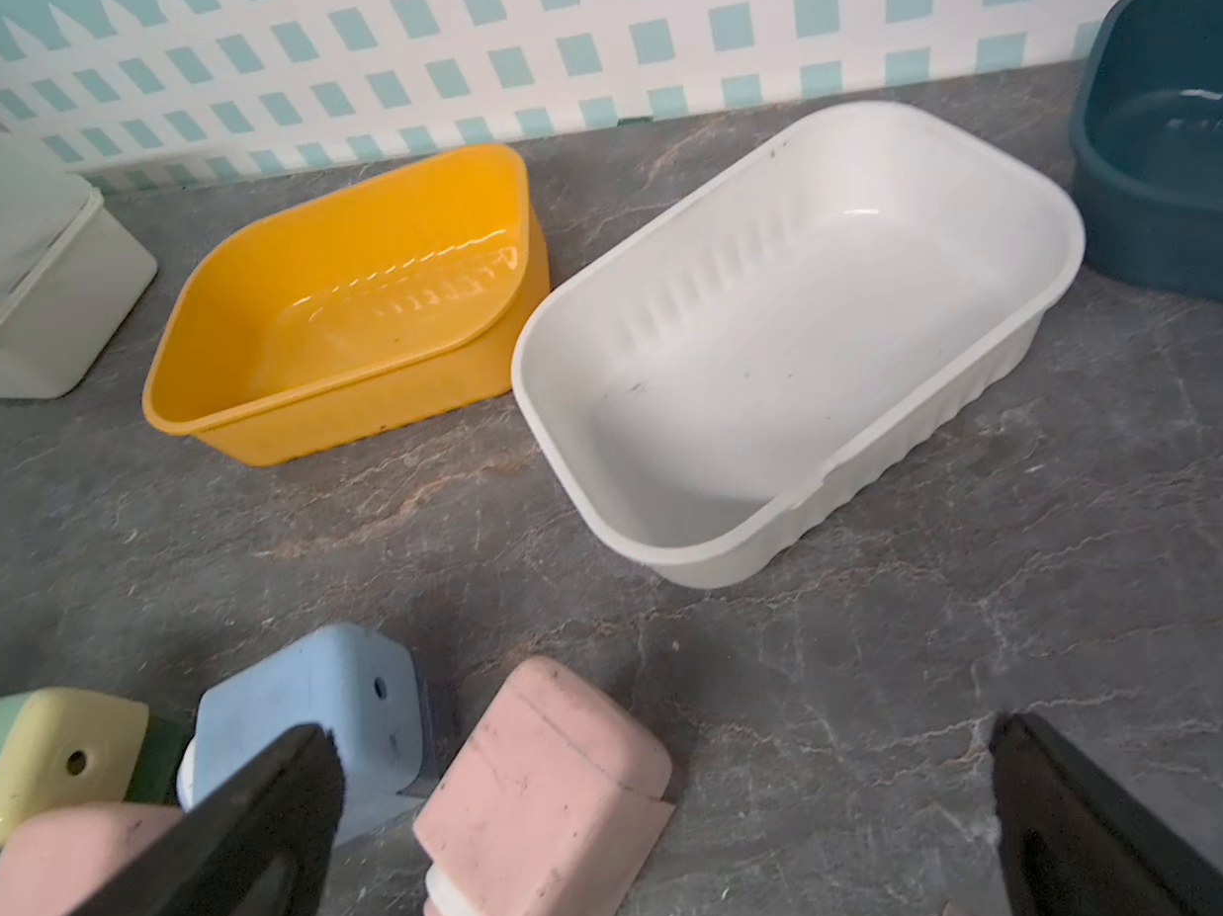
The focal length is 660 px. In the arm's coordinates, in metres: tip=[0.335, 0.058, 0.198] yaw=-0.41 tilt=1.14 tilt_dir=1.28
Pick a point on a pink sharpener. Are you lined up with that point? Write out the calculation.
Pink sharpener: at (544, 817)
Going straight down, the gripper lands at: (795, 880)
Gap right in the picture: about -0.067 m
Gap up in the picture: about 0.011 m
Picture right, in the arm's axes = (cos(yaw), sin(yaw)) = (cos(-0.41), sin(-0.41)) = (0.917, -0.399)
Picture up, in the arm's axes = (-sin(yaw), cos(yaw)) = (0.399, 0.917)
Move = gap right * picture right + gap up * picture up = -0.067 * (0.917, -0.399) + 0.011 * (0.399, 0.917) = (-0.057, 0.037) m
Target = tip + move = (0.335, 0.058) + (-0.057, 0.037) = (0.278, 0.095) m
Length of the move = sqrt((-0.057)^2 + 0.037^2) = 0.068 m
Lined up (within 0.02 m)? 0.068 >= 0.02, so no
